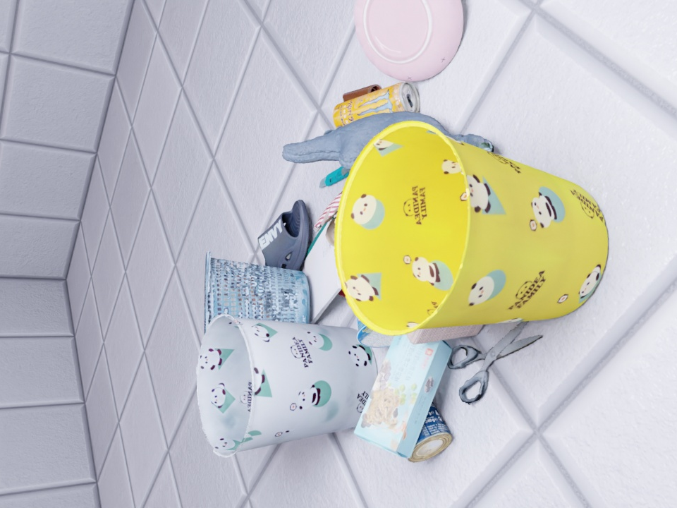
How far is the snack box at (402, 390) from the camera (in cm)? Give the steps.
Edges: (442, 341), (395, 454)
Real span ~ 17.7 cm
Span in pixels = sqrt((442 - 395)**2 + (454 - 341)**2) = 122 px
Focal length ~ 650 px
Depth = focal length * real span / span in pixels = 650 * 17.7 / 122 = 94.3 cm
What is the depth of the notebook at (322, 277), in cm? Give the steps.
Edges: (332, 220), (312, 322)
Real span ~ 19.6 cm
Span in pixels = sqrt((332 - 312)**2 + (322 - 220)**2) = 104 px
Depth = focal length * real span / span in pixels = 650 * 19.6 / 104 = 122.5 cm
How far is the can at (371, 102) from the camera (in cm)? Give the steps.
Edges: (333, 111), (419, 95)
Real span ~ 14.8 cm
Span in pixels = sqrt((419 - 333)**2 + (111 - 95)**2) = 87 px
Depth = focal length * real span / span in pixels = 650 * 14.8 / 87 = 110.6 cm
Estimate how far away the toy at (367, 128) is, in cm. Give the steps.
Edges: (282, 157), (476, 134)
Real span ~ 30.4 cm
Span in pixels = sqrt((476 - 282)**2 + (157 - 134)**2) = 195 px
Depth = focal length * real span / span in pixels = 650 * 30.4 / 195 = 101.3 cm
